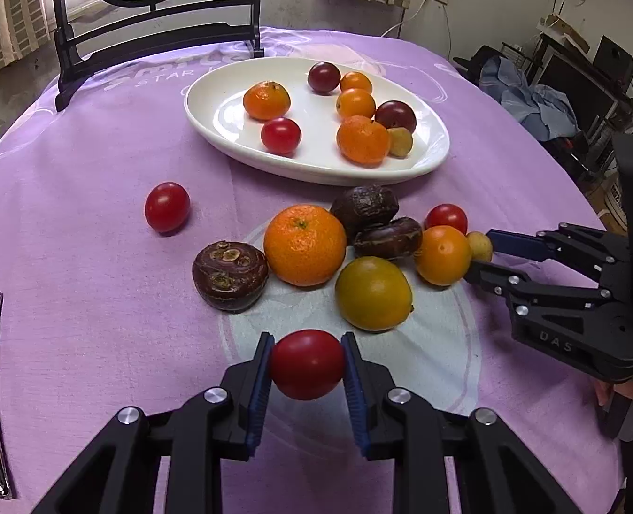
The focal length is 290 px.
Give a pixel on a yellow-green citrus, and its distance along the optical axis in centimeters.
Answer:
(373, 294), 13.7 centimeters

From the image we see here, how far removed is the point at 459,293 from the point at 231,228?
159mm

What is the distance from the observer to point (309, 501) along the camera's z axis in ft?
0.327

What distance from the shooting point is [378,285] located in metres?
0.138

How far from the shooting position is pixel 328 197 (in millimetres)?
209

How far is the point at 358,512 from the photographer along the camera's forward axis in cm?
9.8

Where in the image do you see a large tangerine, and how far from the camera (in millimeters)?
(304, 244), 144 millimeters

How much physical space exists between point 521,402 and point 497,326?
0.189ft

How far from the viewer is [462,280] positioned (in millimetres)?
185

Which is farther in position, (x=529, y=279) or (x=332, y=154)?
(x=332, y=154)

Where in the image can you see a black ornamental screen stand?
(158,37)

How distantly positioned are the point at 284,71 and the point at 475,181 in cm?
25.8

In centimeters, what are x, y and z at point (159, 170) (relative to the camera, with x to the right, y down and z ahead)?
(-12.8, -7.3, 20.5)

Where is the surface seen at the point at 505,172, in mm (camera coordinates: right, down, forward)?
(225, -104, 282)

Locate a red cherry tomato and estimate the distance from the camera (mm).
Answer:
(307, 364), 99 mm

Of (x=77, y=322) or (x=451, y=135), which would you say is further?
(x=451, y=135)

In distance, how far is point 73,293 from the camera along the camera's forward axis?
13.7 cm

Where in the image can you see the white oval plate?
[217, 103]

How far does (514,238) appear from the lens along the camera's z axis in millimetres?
179

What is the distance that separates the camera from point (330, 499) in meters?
0.101

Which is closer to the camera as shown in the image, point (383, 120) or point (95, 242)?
point (95, 242)

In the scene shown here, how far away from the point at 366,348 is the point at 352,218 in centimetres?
7.3

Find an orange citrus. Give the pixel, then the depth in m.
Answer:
(443,255), 0.160 m
